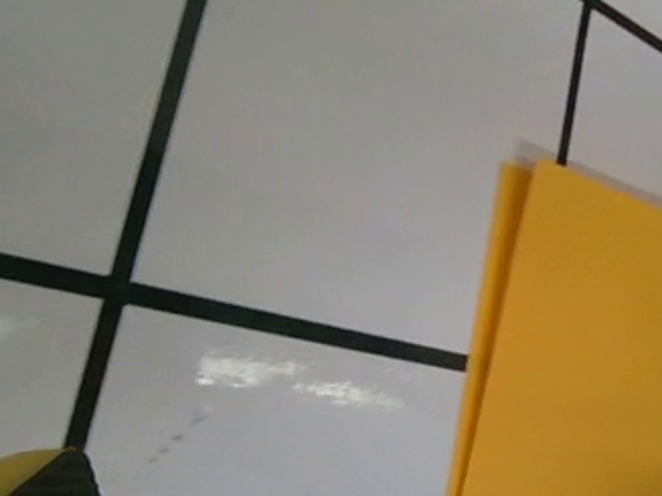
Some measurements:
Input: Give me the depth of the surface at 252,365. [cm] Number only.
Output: 15.4
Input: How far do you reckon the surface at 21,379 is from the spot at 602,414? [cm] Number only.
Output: 14.1
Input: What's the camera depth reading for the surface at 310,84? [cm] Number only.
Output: 16.0
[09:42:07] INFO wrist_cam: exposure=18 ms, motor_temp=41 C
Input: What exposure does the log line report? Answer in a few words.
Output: 18 ms
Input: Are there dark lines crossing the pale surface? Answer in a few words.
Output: Yes, there are.
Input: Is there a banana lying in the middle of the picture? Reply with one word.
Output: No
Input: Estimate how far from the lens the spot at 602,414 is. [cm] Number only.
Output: 20.6
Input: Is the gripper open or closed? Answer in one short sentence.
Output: I can't tell, because only a small part of what may be the gripper shows at the bottom left corner.
